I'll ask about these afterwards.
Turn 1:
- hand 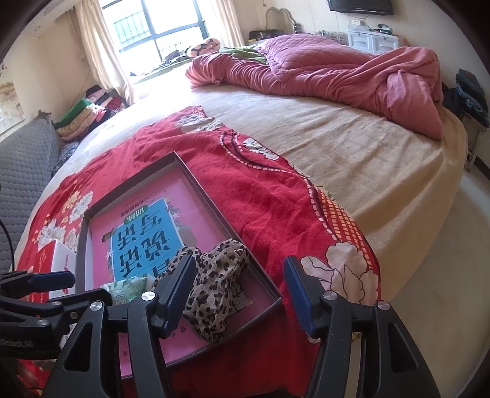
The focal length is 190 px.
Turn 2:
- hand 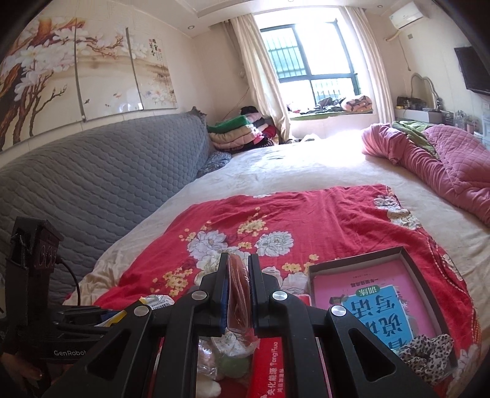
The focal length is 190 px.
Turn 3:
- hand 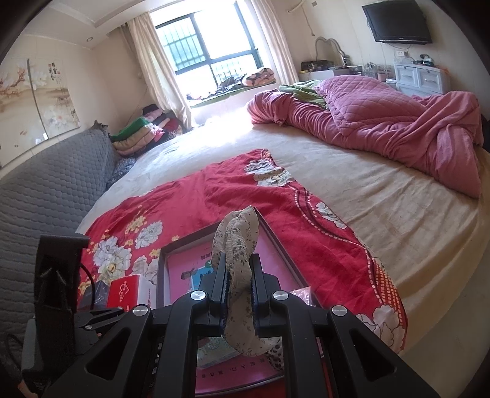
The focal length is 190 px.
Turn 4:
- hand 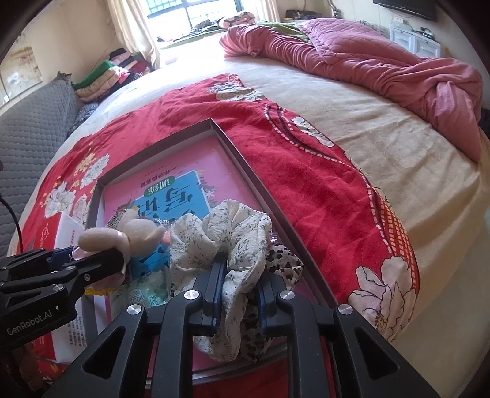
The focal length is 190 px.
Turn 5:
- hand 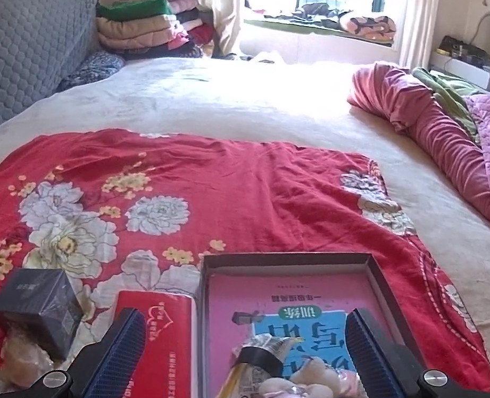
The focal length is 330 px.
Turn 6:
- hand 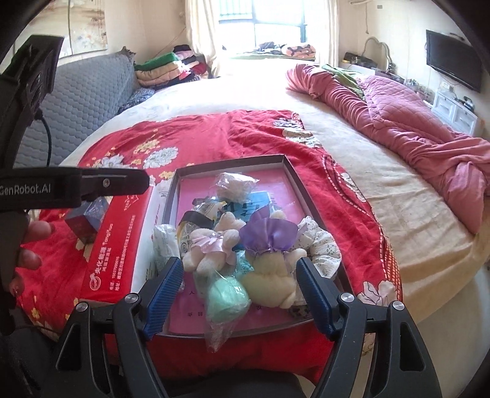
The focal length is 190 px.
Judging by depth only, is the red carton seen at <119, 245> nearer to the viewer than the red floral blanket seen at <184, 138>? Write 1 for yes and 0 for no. 1
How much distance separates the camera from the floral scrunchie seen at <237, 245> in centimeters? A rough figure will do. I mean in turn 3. 10
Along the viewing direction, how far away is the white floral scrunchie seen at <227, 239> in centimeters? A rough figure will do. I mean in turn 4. 11
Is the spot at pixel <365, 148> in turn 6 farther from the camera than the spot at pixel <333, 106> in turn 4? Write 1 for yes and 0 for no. 1
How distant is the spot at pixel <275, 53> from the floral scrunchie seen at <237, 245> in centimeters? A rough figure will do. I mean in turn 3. 315
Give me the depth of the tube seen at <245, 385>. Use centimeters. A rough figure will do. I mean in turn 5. 24
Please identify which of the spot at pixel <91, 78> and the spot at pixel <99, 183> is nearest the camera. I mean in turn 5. spot at pixel <99, 183>
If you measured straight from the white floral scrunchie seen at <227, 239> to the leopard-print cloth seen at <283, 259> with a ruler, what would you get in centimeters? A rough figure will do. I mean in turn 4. 4
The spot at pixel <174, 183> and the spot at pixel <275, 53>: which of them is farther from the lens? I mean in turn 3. spot at pixel <275, 53>
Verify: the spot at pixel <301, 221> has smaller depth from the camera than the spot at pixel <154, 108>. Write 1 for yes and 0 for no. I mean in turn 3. 1
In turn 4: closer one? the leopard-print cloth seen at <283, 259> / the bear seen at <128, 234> leopard-print cloth
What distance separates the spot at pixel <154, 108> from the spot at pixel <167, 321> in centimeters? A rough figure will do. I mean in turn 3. 296
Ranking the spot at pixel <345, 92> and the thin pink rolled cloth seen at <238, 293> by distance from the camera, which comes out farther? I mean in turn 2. spot at pixel <345, 92>
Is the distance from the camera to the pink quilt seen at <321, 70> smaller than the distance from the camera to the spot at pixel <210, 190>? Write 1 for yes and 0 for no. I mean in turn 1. 0
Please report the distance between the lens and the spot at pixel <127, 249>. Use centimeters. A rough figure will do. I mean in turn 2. 64
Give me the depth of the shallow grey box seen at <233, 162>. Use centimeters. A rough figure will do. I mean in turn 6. 37
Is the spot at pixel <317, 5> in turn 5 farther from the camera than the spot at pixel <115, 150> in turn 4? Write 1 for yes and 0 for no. 1
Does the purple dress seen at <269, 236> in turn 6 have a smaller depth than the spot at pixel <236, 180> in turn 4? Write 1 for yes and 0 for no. 1
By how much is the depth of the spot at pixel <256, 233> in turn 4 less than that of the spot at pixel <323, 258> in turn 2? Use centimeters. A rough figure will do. 29
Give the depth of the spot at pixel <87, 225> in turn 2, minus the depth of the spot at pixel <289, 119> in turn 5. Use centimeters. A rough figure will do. -34
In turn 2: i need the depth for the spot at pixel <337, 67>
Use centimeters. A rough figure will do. 247
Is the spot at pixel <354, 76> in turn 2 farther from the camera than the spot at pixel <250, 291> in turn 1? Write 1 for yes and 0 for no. 1
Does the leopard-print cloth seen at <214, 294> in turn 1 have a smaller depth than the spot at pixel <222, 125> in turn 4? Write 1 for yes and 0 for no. 1
